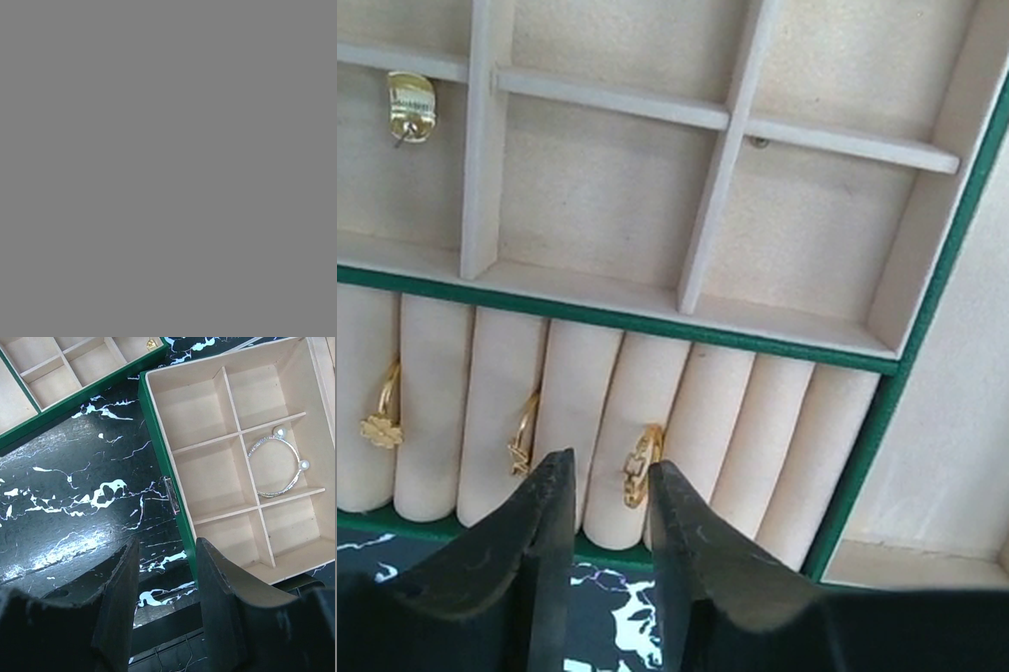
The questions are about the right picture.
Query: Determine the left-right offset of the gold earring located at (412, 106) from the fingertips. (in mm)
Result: Best guess: 43 millimetres left.
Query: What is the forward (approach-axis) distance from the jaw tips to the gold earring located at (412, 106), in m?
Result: About 0.053 metres.
